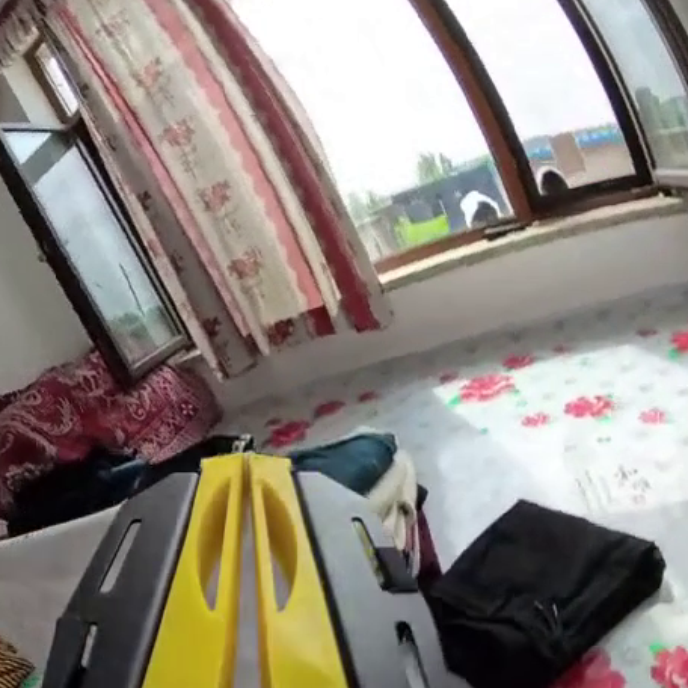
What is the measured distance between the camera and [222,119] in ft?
5.82

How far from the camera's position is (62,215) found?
177.6cm

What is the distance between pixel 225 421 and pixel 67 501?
112.7 centimetres

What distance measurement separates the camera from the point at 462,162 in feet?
6.55

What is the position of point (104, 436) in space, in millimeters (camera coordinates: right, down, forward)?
(-975, 349, 1531)

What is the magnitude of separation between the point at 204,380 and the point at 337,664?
2.21 metres

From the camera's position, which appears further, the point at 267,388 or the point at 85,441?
the point at 267,388

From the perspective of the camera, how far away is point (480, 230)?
1.98 m

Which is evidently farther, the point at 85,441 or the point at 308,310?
the point at 308,310

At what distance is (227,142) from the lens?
70.44 inches

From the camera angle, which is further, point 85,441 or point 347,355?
point 347,355

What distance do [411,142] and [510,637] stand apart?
79.25 inches

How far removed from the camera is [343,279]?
184.5 centimetres

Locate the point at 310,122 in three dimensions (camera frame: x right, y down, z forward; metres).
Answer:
(-0.092, -0.940, 1.752)

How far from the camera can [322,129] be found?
6.567 ft

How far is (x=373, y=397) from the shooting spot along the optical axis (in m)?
1.75

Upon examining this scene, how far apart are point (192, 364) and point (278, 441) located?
79.3 cm

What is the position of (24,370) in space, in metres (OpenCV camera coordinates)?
(-1.598, 0.048, 1.772)

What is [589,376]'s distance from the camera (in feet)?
4.44

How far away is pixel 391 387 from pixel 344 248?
0.59m

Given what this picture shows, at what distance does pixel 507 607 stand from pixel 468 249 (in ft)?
5.13
